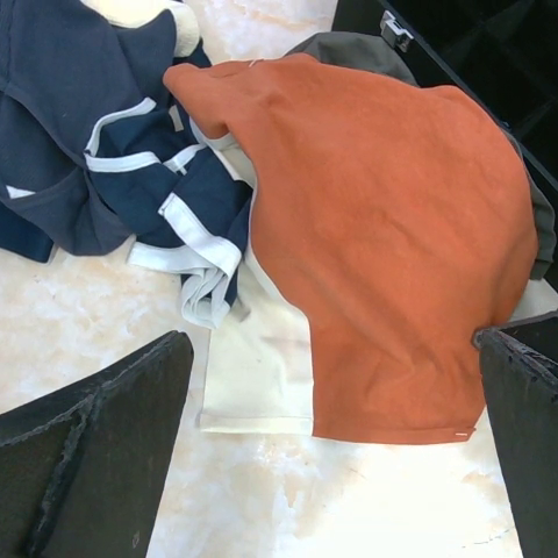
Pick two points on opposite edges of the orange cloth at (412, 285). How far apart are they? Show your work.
Actual size ≈ 27.9 cm
Edges: (318, 62), (473, 428)
Apparent size = √((473 − 318)² + (428 − 62)²) = 397 px
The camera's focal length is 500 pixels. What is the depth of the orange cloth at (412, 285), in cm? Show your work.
Distance = focal length × actual size / apparent size = 500 × 27.9 / 397 = 35.1 cm
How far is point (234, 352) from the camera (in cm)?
34.7
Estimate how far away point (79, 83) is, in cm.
34.1
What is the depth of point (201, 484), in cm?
31.7
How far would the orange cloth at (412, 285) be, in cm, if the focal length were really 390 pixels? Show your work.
Distance = focal length × actual size / apparent size = 390 × 27.9 / 397 = 27.4 cm
